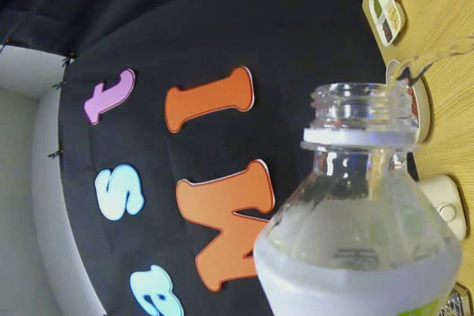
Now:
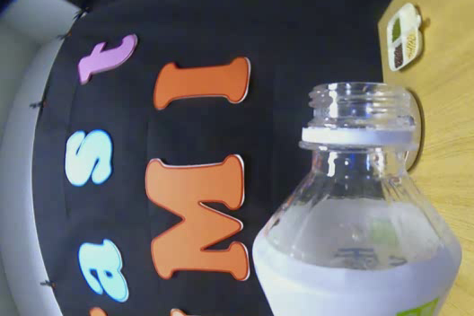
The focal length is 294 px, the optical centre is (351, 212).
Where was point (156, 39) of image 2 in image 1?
[153, 69]
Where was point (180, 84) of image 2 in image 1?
[188, 105]
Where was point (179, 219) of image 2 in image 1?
[217, 232]
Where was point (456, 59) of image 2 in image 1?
[436, 19]
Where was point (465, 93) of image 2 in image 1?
[454, 49]
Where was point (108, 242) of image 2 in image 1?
[155, 267]
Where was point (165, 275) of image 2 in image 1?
[214, 288]
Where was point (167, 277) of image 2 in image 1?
[216, 290]
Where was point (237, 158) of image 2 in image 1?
[259, 163]
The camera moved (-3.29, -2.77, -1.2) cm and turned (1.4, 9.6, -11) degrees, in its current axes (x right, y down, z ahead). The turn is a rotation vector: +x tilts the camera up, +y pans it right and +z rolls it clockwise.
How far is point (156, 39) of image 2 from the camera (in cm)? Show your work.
In image 1: (153, 69)
Lens distortion: too large to triangulate
Depth by eye ≈ 61.3 cm
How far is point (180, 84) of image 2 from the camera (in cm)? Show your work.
In image 1: (188, 105)
Lens distortion: too large to triangulate
Depth by eye ≈ 64.5 cm
